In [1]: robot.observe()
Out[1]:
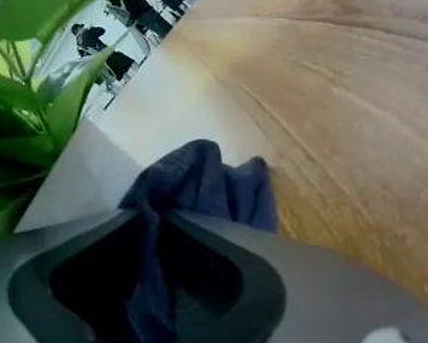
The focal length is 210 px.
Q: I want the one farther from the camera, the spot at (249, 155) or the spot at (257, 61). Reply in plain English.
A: For the spot at (249, 155) versus the spot at (257, 61), the deeper object is the spot at (257, 61).
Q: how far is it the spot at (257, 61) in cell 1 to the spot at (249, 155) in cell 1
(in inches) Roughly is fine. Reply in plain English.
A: The spot at (257, 61) in cell 1 and the spot at (249, 155) in cell 1 sit about 4 in from each other.
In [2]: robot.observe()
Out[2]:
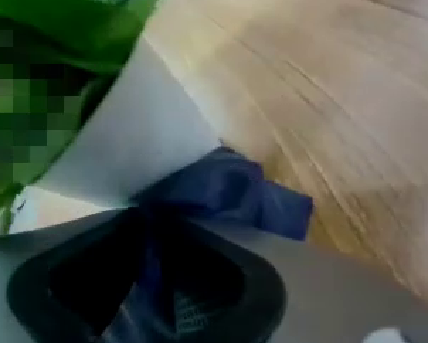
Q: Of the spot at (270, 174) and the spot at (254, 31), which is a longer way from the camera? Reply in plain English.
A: Seen from the camera, of the spot at (270, 174) and the spot at (254, 31) the further one is the spot at (254, 31).
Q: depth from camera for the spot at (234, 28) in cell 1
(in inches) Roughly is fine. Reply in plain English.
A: The z-distance from the camera to the spot at (234, 28) in cell 1 is 10 in.
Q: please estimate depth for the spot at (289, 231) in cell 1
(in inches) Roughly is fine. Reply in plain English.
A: The spot at (289, 231) in cell 1 appears at a camera distance of 5 in.
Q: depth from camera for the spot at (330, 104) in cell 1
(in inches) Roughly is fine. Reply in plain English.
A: Seen from the camera, the spot at (330, 104) in cell 1 lies at a depth of 5 in.
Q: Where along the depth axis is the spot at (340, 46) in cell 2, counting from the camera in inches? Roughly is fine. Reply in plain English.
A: The spot at (340, 46) in cell 2 sits 5 in from the camera.
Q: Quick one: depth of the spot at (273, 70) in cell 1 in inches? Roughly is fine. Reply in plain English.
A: The range from the camera to the spot at (273, 70) in cell 1 is 7 in.
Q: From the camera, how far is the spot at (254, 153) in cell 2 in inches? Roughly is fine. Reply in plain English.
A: The spot at (254, 153) in cell 2 is at a depth of 6 in.
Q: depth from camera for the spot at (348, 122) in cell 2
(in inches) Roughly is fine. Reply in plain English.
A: Looking through the camera, the spot at (348, 122) in cell 2 is about 5 in away.
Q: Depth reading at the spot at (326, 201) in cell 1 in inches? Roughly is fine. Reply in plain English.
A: The depth of the spot at (326, 201) in cell 1 is 4 in.
